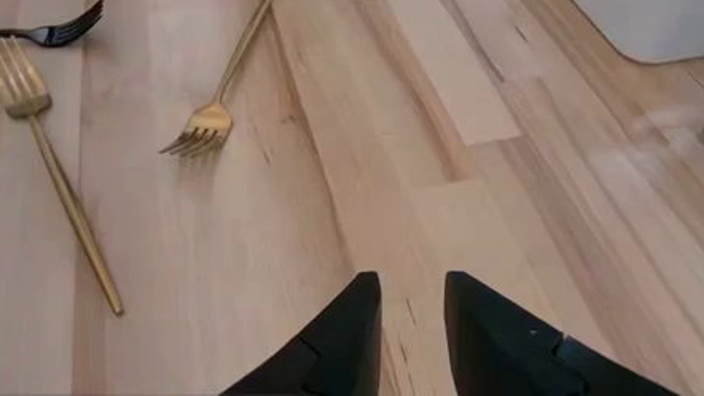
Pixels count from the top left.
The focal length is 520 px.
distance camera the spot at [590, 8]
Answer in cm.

Approximately 41.3 cm.

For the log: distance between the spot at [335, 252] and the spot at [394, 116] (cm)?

About 11.0 cm apart.

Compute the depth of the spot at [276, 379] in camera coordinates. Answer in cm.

I'd say 6.2 cm.

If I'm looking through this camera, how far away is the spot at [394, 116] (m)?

Maybe 0.342 m.

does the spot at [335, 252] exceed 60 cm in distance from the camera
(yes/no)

No

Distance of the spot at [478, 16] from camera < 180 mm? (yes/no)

No

